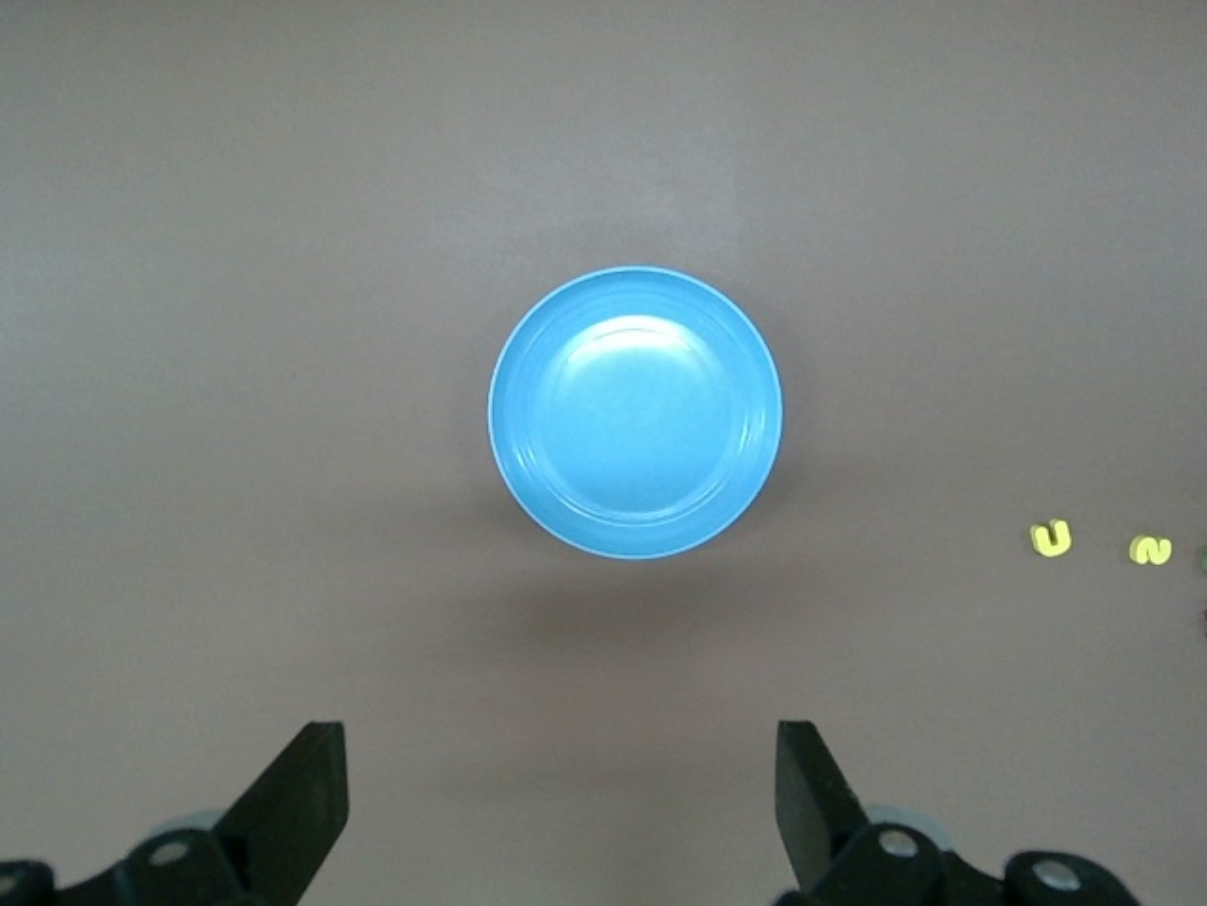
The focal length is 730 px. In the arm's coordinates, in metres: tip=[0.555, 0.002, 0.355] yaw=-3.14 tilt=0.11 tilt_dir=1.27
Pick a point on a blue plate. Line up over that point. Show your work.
Blue plate: at (634, 387)
Spot straight below the gripper: (611, 454)
Gap right in the picture ≈ 0.017 m
Gap up in the picture ≈ 0.046 m
Picture right, in the arm's axes = (cos(yaw), sin(yaw)) = (cos(-3.14), sin(-3.14)) = (-1.000, -0.002)
Picture up, in the arm's axes = (-sin(yaw), cos(yaw)) = (0.002, -1.000)
Move = gap right × picture right + gap up × picture up = 0.017 × (-1.000, -0.002) + 0.046 × (0.002, -1.000) = (-0.017, -0.046) m
Goal = tip + move = (0.555, 0.002) + (-0.017, -0.046) = (0.538, -0.044) m
Length of the move = √((-0.017)² + (-0.046)²) = 0.049 m
Lined up before moving (within 0.02 m)? 0.049 ≥ 0.02, so no
